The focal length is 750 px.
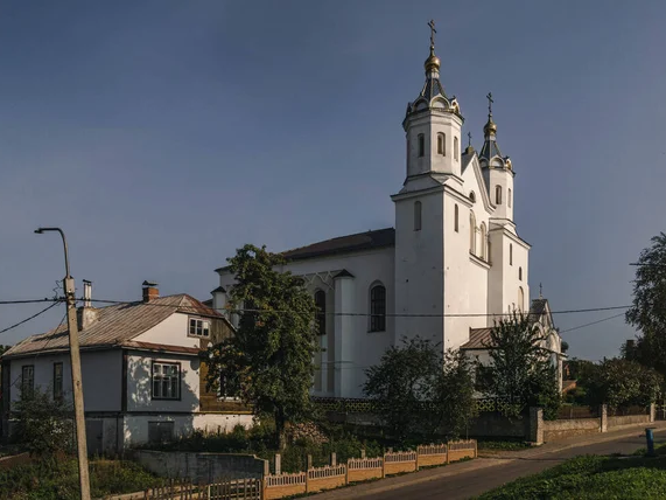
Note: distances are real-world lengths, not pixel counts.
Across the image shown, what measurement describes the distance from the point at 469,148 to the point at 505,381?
19.2 metres

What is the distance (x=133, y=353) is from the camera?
106 feet

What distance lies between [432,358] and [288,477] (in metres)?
12.8

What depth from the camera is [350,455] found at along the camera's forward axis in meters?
29.1

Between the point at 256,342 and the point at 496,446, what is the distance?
12779 mm

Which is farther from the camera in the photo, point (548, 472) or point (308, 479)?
point (308, 479)

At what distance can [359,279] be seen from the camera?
47467mm

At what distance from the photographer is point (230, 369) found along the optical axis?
1200 inches

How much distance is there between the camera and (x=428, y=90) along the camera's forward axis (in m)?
46.0

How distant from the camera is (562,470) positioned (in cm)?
1884

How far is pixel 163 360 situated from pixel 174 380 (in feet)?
3.68

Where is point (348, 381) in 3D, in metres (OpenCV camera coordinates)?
(0.94, 8.10, 46.34)

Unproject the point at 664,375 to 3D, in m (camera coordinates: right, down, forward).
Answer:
(25.27, 9.57, 57.26)

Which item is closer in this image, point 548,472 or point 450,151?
point 548,472

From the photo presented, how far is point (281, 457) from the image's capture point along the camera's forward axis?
2745 centimetres

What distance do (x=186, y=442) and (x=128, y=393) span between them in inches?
126

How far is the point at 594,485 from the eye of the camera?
14535 millimetres

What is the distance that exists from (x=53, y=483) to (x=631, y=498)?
19701 millimetres

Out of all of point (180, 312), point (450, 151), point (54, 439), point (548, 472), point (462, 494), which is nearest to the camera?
point (548, 472)

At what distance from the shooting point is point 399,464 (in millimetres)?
27935

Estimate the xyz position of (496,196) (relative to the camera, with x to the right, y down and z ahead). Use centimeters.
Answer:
(1162, -377, 5340)

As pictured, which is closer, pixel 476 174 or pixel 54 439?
pixel 54 439

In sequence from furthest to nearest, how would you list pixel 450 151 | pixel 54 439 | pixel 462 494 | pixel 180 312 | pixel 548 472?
pixel 450 151, pixel 180 312, pixel 54 439, pixel 462 494, pixel 548 472
